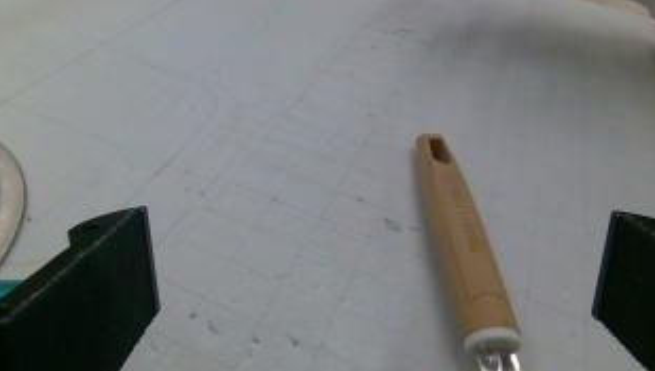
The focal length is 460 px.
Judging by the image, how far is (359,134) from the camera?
258 mm

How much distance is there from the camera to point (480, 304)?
0.16 metres

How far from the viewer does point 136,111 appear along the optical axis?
250 mm

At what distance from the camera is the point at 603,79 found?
13.52 inches

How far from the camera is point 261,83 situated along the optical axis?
0.28 m

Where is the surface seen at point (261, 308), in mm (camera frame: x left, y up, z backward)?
(25, -47, -173)

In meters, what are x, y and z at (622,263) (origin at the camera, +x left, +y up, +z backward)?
(-0.058, -0.015, -0.089)

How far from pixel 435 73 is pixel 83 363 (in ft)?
0.96

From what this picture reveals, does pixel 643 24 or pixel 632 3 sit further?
pixel 632 3

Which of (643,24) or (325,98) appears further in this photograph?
(643,24)

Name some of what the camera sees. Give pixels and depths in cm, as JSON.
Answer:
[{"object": "handle", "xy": [461, 234], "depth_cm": 18.8}]

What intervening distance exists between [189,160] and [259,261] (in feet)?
0.23

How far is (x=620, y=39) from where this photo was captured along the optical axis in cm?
40.0

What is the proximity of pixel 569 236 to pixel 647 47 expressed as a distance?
276mm

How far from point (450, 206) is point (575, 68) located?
0.730ft

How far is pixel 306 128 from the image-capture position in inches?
10.10

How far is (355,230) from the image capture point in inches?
8.17
